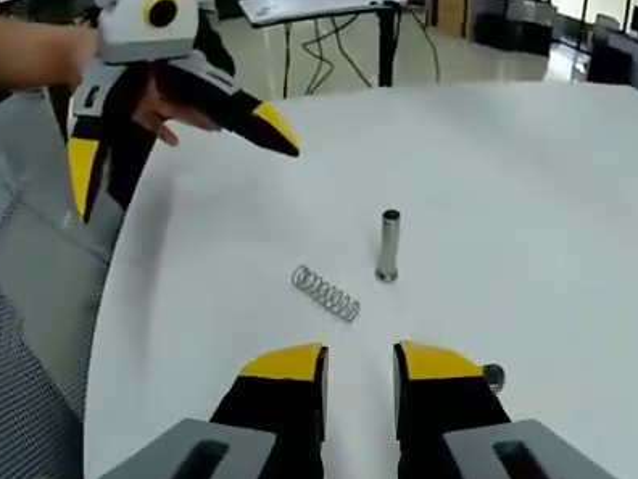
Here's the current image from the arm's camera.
**Question:** What's the range from the camera to the surface at [221, 12] in cm? Answer in JSON.
**Answer:** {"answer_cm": 445.5}

**Question:** depth of the surface at [269, 210]
In cm, please. Answer in JSON.
**Answer:** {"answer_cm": 30.8}

**Question:** What is the distance between the camera and the surface at [244, 350] in cm? Answer in JSON.
**Answer:** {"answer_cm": 20.8}

**Question:** Estimate the camera's range to the surface at [129, 415]. In cm, please. Answer in JSON.
**Answer:** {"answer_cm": 17.1}

**Question:** What distance is the surface at [297, 368] from the camera at in cm? Answer in JSON.
**Answer:** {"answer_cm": 9.5}

